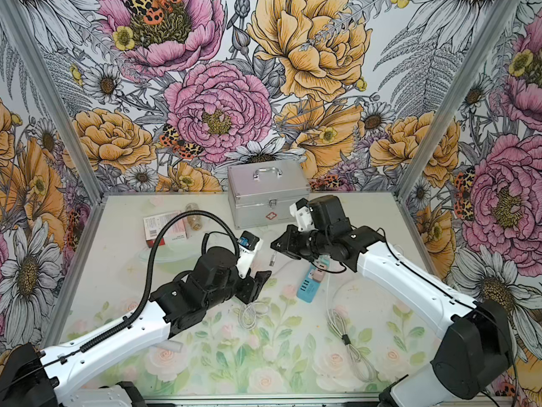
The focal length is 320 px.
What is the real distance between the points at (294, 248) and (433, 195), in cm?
66.6
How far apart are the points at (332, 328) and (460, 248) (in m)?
0.466
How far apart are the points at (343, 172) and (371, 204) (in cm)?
16.5
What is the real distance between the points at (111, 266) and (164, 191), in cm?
37.6
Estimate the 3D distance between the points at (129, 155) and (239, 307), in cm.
66.0
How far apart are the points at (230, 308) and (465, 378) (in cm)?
60.0
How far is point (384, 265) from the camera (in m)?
0.544
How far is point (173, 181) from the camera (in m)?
1.241
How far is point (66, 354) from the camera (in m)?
0.442
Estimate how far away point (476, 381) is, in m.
0.441
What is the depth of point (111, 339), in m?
0.473
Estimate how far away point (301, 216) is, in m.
0.785
